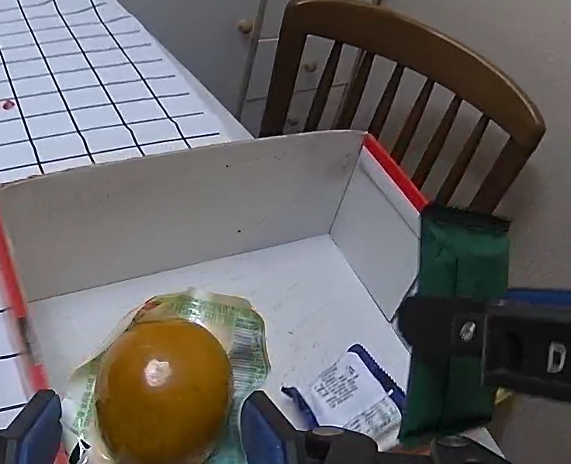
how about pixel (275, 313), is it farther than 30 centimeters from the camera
Yes
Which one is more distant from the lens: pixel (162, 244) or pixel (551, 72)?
pixel (551, 72)
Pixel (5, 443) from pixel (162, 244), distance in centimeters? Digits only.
31.6
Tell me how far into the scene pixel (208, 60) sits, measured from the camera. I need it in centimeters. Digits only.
99.3
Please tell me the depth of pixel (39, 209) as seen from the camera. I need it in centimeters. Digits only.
33.0
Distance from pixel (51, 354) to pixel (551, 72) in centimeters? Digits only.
90.3
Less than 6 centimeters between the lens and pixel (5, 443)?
No
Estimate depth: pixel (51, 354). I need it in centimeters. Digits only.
35.6
